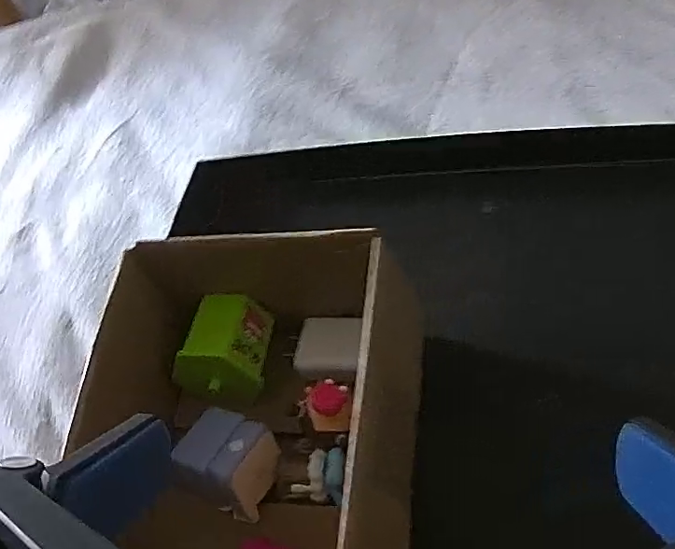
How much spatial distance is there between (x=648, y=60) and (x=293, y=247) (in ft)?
1.105

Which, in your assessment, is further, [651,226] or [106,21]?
[106,21]

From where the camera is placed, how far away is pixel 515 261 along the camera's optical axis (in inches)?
16.55

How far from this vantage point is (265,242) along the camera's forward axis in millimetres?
362

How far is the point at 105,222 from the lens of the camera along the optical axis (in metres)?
0.572

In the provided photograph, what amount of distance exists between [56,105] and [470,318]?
0.556 meters

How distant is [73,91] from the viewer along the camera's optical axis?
0.734 m

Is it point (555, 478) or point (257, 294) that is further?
point (257, 294)

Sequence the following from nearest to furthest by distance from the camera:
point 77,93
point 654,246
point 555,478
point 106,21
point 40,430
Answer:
point 555,478
point 654,246
point 40,430
point 77,93
point 106,21

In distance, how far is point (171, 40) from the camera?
0.722 m

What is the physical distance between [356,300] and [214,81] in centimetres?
35.0

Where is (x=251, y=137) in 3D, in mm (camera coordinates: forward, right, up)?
(574, -73, 114)

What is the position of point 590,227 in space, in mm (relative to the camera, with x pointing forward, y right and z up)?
(417, 159, 29)

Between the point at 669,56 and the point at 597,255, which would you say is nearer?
the point at 597,255

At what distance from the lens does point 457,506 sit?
34.8 centimetres

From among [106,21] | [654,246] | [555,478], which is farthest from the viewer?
[106,21]

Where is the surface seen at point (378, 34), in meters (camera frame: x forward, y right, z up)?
(0.610, 0.036, 0.220)

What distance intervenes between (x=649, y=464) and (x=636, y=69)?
46.7cm

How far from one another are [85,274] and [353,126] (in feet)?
0.809

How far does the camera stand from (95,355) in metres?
0.352

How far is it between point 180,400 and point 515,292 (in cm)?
21.5

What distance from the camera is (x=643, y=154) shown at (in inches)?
16.62

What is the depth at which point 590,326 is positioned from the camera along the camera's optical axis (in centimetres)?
38.0
